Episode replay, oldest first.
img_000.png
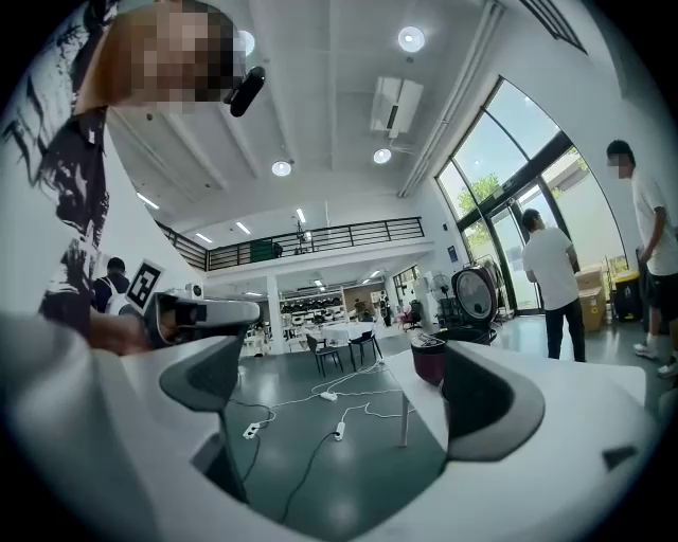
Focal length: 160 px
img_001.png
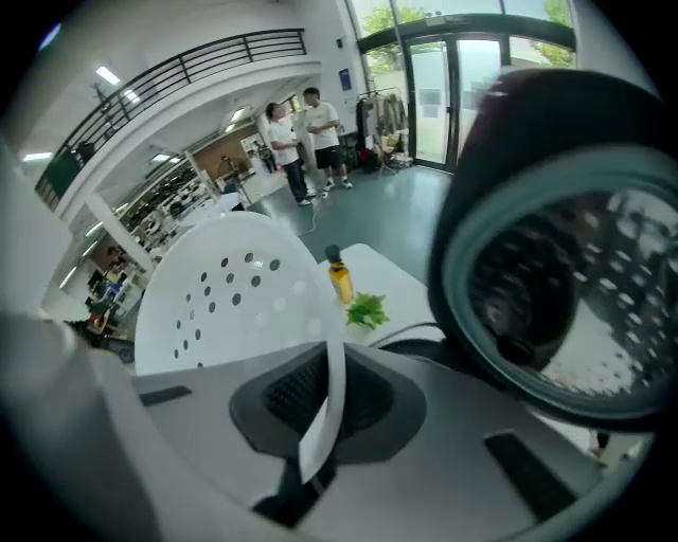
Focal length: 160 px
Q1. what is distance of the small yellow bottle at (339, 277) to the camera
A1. Approximately 37 centimetres.

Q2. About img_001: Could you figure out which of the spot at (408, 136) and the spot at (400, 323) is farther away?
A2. The spot at (408, 136).

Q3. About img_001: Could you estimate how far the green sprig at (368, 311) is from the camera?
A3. Approximately 36 centimetres.

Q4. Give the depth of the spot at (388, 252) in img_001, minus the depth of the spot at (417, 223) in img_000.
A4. -387 centimetres.

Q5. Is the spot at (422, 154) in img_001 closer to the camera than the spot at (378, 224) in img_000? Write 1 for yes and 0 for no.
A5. 1

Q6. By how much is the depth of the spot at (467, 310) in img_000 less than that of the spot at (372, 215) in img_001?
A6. 136 centimetres.

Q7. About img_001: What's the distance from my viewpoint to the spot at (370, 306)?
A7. Approximately 36 centimetres.

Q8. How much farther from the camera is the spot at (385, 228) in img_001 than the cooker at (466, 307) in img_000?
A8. 114 centimetres.

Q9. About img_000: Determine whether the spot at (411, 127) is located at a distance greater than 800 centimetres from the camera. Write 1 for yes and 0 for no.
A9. 0

